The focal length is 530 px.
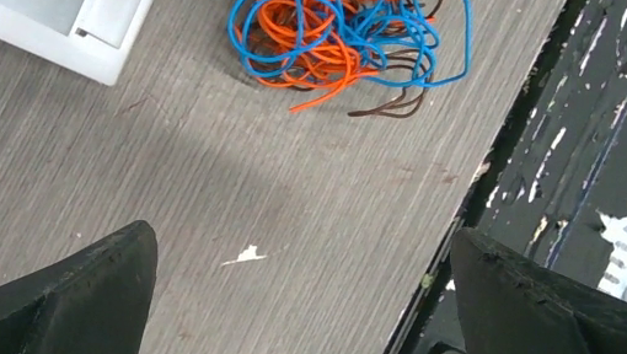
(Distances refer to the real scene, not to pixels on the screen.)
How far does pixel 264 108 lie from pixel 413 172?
92 mm

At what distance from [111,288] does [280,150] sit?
0.166m

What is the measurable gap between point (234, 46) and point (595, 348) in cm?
21.6

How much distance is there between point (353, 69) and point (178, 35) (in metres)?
0.085

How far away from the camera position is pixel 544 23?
310 mm

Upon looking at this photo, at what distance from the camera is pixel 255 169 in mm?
272

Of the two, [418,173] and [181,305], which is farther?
[418,173]

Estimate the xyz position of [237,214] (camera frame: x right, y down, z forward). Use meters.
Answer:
(-0.039, 0.019, 0.272)

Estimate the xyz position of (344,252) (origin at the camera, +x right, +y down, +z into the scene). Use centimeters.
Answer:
(1.7, 4.1, 29.3)

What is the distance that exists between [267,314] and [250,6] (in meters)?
0.159

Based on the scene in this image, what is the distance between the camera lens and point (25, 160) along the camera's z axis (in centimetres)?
24.0

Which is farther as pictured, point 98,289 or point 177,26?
point 177,26

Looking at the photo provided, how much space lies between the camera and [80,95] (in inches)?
9.58

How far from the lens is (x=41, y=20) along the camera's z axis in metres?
0.232

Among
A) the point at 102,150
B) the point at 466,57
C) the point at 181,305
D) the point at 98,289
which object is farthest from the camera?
the point at 466,57

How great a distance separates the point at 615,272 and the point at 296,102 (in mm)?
241

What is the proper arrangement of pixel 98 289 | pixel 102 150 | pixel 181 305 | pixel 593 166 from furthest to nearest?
pixel 593 166
pixel 181 305
pixel 102 150
pixel 98 289

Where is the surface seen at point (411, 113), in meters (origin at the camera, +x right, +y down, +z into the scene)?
(0.054, -0.035, 0.291)

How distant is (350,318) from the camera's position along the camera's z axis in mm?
300

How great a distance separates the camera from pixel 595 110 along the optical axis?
32.8cm

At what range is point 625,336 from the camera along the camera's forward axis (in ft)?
0.228

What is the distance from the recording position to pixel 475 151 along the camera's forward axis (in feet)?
1.011

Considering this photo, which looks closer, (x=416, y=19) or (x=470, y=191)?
(x=416, y=19)
